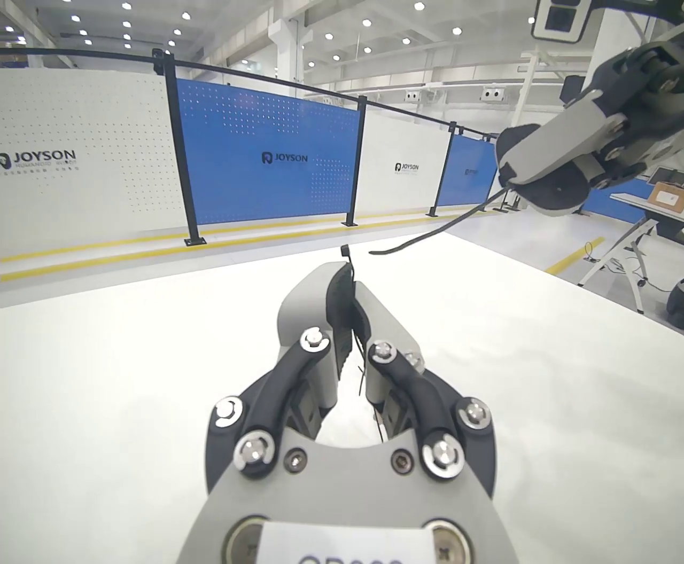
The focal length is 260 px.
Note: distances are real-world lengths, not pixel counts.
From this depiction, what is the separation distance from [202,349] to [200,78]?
7.428 ft

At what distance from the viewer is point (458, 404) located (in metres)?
0.074

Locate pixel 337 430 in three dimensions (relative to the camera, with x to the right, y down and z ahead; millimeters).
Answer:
(-9, 127, 213)

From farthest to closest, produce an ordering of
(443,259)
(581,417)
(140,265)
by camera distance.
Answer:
(140,265) > (443,259) > (581,417)

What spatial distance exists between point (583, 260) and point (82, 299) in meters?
3.257

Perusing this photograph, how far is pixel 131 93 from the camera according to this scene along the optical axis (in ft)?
4.501

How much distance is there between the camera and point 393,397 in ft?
0.268

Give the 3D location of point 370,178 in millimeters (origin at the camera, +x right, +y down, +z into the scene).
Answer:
(241, -1085, 2672)

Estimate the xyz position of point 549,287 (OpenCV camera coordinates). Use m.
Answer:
(0.408, 0.012, 0.503)

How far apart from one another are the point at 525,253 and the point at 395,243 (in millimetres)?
2379

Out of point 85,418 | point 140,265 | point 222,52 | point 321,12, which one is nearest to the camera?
point 85,418

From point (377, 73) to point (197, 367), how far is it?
21.200ft

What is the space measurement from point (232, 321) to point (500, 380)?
32.9 centimetres

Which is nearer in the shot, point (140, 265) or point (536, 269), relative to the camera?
point (536, 269)

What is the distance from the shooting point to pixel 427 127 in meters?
2.756

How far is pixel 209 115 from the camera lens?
5.395 ft

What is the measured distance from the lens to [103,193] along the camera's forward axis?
1.505 meters

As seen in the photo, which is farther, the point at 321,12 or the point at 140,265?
the point at 321,12

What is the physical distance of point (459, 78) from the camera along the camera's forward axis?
456.0 cm

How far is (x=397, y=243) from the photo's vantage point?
613 mm

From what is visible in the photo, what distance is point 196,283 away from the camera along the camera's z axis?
400 millimetres

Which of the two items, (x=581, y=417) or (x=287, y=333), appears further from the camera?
(x=581, y=417)

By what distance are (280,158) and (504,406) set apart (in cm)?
222.7
